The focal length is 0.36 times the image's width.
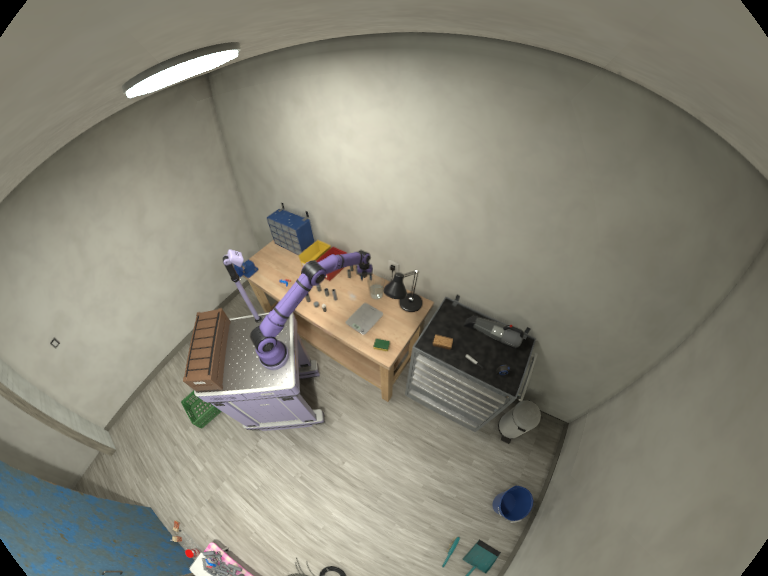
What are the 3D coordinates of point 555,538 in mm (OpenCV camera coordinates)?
(1122, 1639, 1014)

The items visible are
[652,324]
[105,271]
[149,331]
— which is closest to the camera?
[652,324]

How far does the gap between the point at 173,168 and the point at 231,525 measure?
10.279ft

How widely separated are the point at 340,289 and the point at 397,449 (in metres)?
1.386

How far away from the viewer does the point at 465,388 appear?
1530 millimetres

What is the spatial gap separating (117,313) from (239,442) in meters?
1.702

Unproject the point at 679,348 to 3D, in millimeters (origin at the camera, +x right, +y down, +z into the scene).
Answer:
(1689, 346, 896)

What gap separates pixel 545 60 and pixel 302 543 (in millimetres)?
3188

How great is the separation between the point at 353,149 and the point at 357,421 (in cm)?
207.6

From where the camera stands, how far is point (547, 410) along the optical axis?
2014 millimetres

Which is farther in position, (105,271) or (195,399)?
(195,399)

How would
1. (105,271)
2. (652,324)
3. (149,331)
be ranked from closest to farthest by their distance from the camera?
(652,324) → (105,271) → (149,331)

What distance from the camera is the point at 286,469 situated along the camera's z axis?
185.5 centimetres

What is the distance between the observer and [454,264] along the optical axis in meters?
1.630

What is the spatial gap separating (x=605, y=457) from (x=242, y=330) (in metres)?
2.577

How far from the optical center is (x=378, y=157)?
4.652 ft

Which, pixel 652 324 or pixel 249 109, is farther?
pixel 249 109

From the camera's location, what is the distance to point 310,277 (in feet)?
4.435

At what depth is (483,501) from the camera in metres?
1.652

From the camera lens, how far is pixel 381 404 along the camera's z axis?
2279 millimetres

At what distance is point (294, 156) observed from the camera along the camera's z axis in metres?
1.768

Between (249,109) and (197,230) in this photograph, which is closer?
(249,109)

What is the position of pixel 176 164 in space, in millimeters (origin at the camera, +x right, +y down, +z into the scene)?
(-1863, -1109, 1815)
